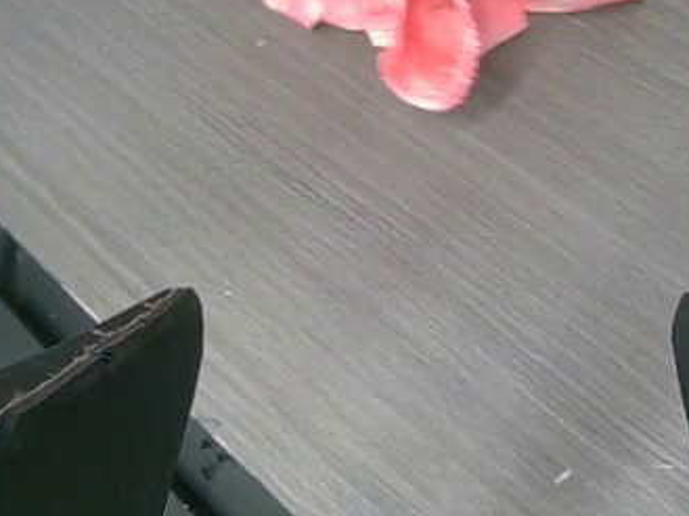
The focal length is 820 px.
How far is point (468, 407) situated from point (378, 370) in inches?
1.91

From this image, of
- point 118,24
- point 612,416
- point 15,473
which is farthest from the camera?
point 118,24

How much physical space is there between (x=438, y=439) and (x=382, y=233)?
106 mm

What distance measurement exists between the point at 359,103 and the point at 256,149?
6.2 centimetres

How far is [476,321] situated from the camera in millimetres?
396

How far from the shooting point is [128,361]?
0.122m

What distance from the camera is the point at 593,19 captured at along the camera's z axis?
40.9 cm

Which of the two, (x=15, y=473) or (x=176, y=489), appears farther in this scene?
(x=176, y=489)

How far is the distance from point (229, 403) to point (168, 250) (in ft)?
0.300

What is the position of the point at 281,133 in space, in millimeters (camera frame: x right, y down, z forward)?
(-33, -68, 454)

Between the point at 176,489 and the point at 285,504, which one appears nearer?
the point at 285,504

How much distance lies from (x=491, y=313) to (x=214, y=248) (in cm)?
15.4

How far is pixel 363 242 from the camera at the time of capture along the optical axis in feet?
1.392

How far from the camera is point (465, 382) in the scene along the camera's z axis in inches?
15.40

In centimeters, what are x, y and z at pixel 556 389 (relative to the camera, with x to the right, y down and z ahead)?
(9.9, 6.1, 37.6)

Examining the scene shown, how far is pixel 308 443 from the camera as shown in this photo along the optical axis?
1.348 feet

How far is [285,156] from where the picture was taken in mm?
450

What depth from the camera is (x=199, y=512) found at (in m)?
0.428

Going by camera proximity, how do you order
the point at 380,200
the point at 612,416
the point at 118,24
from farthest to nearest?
the point at 118,24 → the point at 380,200 → the point at 612,416

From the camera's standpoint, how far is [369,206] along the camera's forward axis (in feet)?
1.402

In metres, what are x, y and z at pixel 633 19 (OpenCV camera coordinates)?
(0.149, -0.122, 0.402)

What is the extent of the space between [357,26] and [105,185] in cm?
17.0

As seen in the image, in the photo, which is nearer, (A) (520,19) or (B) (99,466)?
(B) (99,466)
